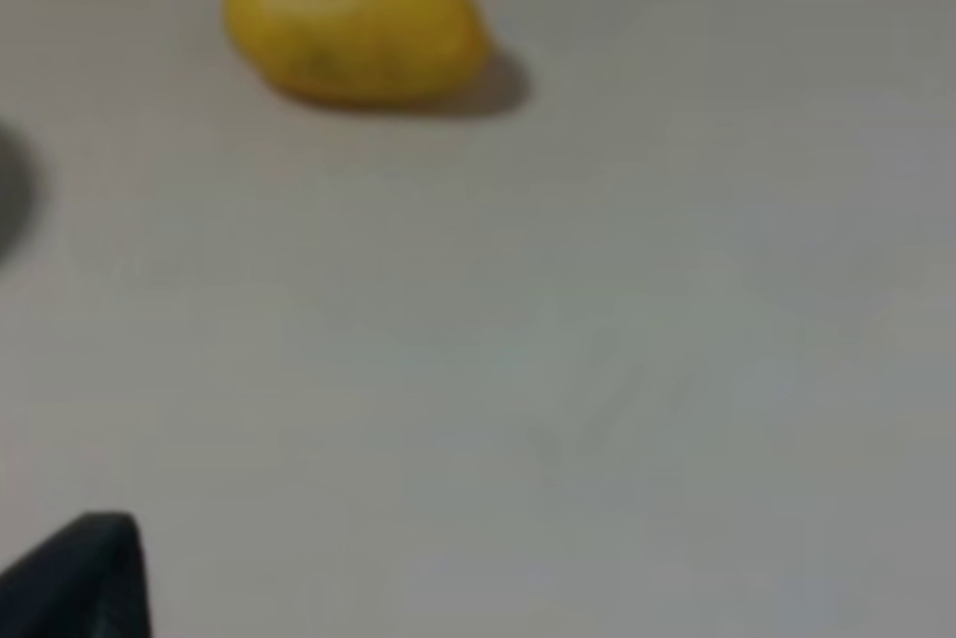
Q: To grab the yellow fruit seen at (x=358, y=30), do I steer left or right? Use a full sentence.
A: For alignment with the yellow fruit seen at (x=358, y=30), the direction of travel is left.
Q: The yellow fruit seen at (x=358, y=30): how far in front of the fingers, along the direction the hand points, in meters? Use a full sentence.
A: The yellow fruit seen at (x=358, y=30) lies ahead of the gripper tips, along the gripper axis, by 0.413 m.
